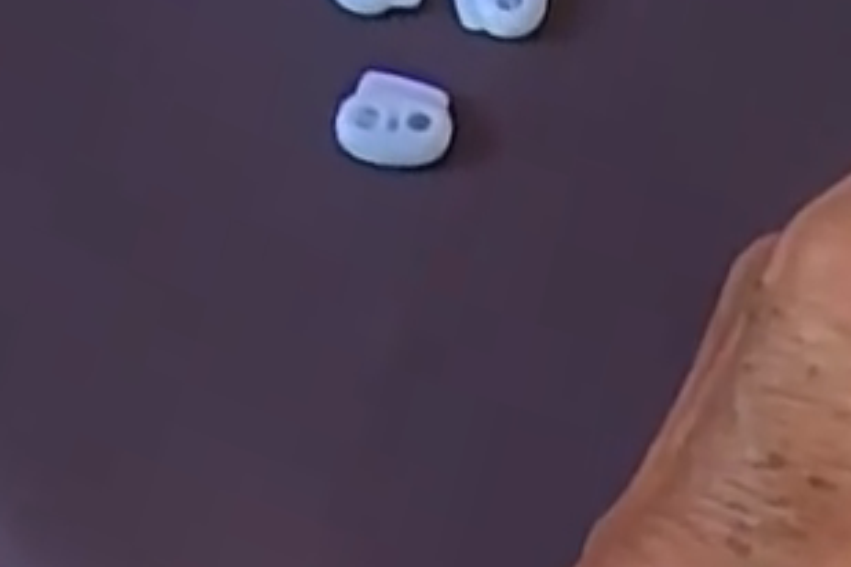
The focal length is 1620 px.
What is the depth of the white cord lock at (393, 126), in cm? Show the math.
Opposite edges: (333, 120), (453, 120)
Physical size ≈ 2.4 cm
Size in the image = 453 - 333 = 120 px
Distance = focal length × physical size / size in the image = 1620 × 2.4 / 120 = 32.4 cm
